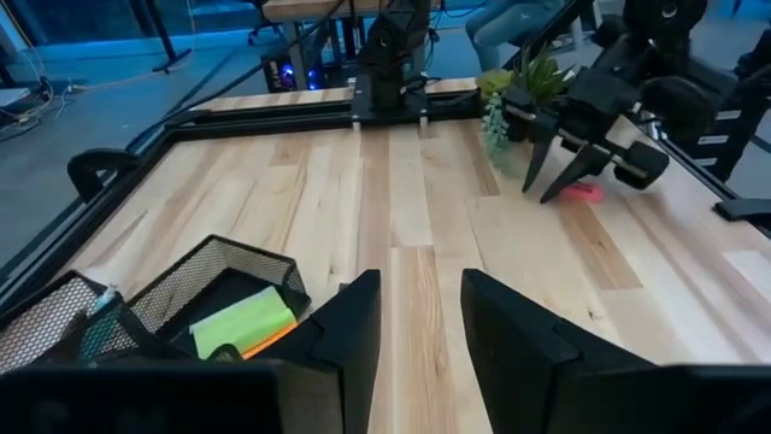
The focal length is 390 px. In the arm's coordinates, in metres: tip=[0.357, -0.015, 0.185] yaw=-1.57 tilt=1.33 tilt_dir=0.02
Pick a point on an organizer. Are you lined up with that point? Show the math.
Organizer: pixel (206, 295)
Where the gripper would land if it went straight down: below the picture
Error right in the picture ≈ -0.196 m
Error up in the picture ≈ 0.184 m
Picture right, in the arm's axes = (cos(yaw), sin(yaw)) = (cos(-1.57), sin(-1.57)) = (0.001, -1.000)
Picture up, in the arm's axes = (-sin(yaw), cos(yaw)) = (1.000, 0.001)
Move = error right · picture right + error up · picture up = -0.196 · (0.001, -1.000) + 0.184 · (1.000, 0.001) = (0.184, 0.196) m
Goal = tip + move = (0.357, -0.015) + (0.184, 0.196) = (0.541, 0.181) m
Length of the move = √(0.184² + 0.196²) = 0.269 m
Lined up (within 0.02 m)? 0.269 ≥ 0.02, so no
